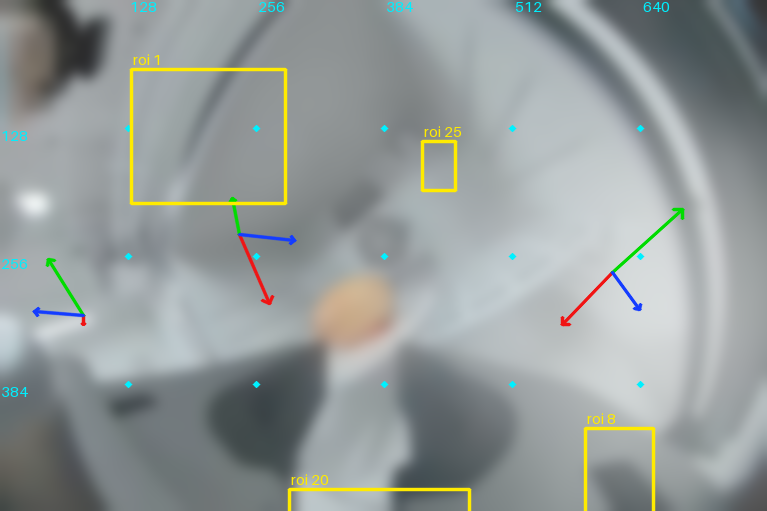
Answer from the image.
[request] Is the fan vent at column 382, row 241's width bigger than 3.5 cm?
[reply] yep
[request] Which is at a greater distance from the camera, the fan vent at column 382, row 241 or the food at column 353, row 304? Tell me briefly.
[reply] The fan vent, I'd say.
